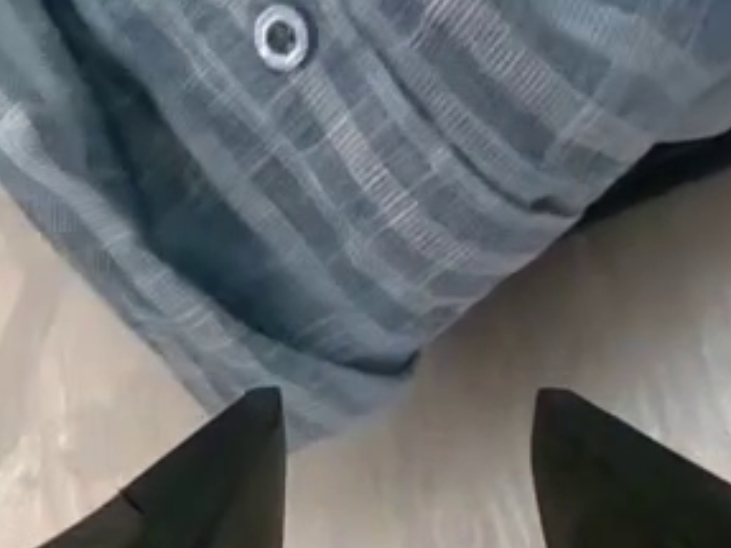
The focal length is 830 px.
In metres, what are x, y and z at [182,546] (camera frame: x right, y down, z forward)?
(-0.014, 0.021, 0.064)

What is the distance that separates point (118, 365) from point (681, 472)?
31.4 cm

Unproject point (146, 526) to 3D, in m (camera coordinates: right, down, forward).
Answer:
(-0.018, 0.021, 0.067)

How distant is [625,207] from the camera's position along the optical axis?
27.3 cm

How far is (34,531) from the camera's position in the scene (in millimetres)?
350

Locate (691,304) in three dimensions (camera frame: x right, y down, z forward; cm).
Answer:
(10.4, 1.0, 26.8)

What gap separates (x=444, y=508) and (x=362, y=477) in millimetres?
32

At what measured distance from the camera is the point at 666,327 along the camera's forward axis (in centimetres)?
26.9

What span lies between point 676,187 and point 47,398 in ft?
0.919

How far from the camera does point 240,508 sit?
0.250 feet

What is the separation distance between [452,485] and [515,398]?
0.119 feet

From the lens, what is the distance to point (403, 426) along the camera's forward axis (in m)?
0.294

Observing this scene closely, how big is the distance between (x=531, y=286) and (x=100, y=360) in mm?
195

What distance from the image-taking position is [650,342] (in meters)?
0.269

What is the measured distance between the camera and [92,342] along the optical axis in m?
0.373

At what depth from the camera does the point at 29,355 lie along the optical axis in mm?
387

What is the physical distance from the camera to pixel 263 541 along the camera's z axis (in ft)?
0.293
